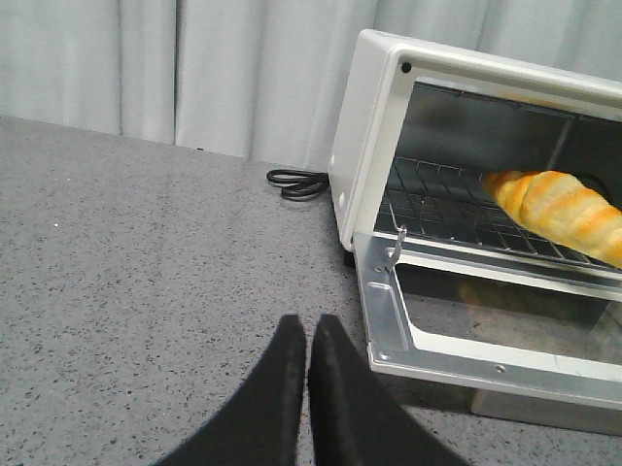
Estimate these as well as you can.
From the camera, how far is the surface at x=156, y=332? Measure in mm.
322 millimeters
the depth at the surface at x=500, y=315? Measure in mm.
423 millimeters
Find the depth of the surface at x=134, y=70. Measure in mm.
628 millimeters
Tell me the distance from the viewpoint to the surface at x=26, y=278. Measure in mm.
347 millimeters
